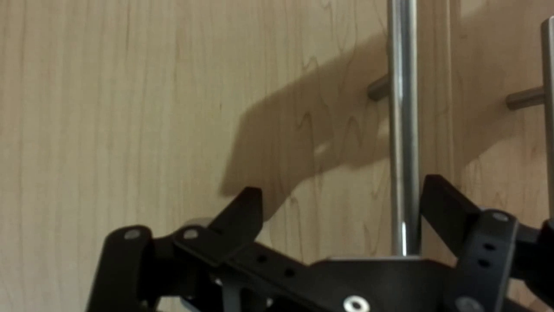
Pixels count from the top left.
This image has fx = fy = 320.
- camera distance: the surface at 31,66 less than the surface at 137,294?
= nope
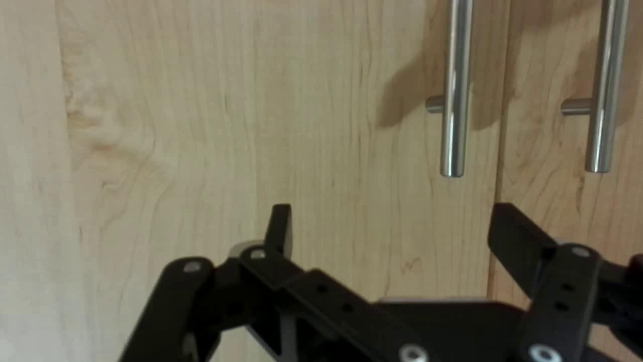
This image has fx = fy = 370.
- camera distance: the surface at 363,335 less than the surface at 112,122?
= yep
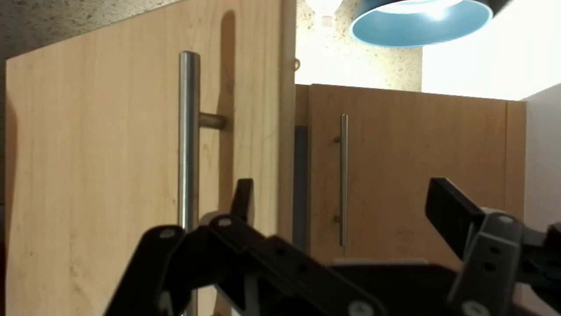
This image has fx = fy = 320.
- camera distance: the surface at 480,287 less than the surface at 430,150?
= yep
